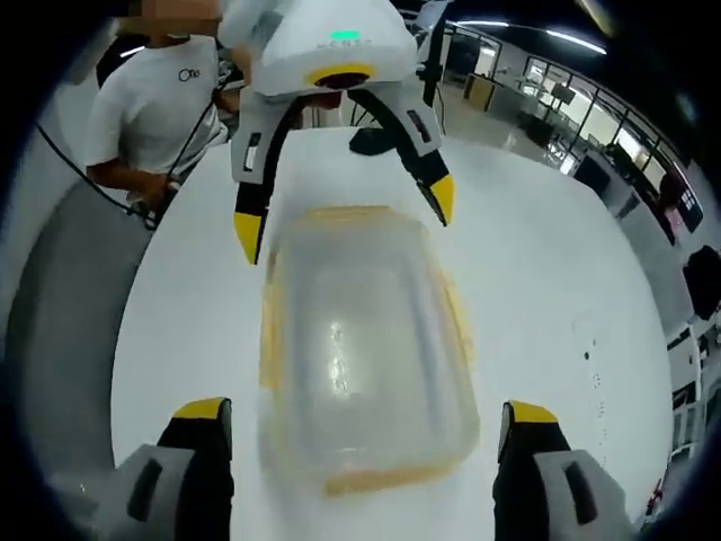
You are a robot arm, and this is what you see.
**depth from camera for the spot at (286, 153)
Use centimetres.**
Approximately 34.9 centimetres

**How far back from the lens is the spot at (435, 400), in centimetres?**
Approximately 17.4 centimetres

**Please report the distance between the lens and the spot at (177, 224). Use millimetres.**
Approximately 257 millimetres

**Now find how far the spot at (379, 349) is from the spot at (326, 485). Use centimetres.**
Approximately 12.2 centimetres

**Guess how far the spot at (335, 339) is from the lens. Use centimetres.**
Approximately 19.6 centimetres

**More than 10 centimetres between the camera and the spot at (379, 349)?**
Yep

